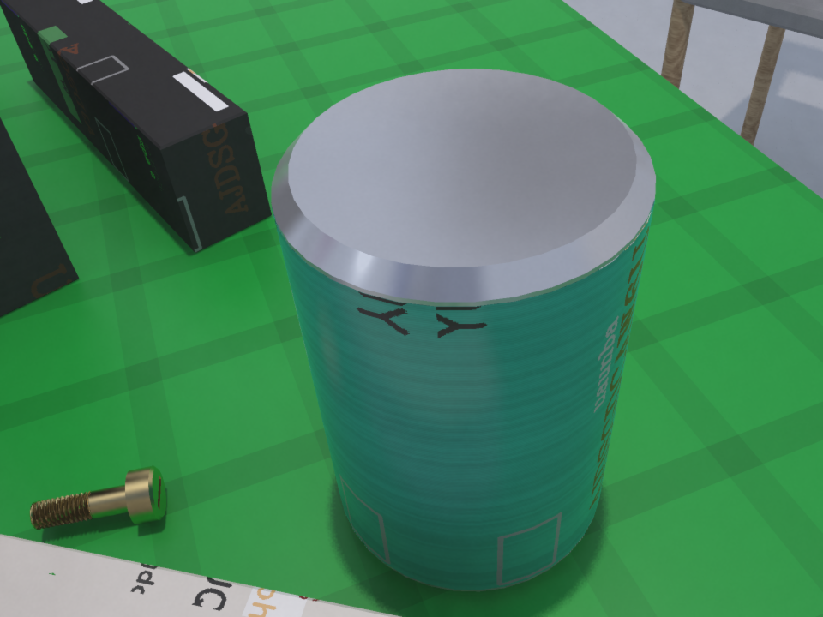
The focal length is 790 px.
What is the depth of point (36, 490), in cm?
23.4
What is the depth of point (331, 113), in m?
0.164
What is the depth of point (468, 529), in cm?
17.7
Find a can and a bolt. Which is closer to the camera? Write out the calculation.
Can: at (466, 312), depth ≈ 12.9 cm
Bolt: at (107, 502), depth ≈ 21.7 cm
Depths: 12.9 < 21.7
Closer: can
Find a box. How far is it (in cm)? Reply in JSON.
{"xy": [146, 116], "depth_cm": 29.0}
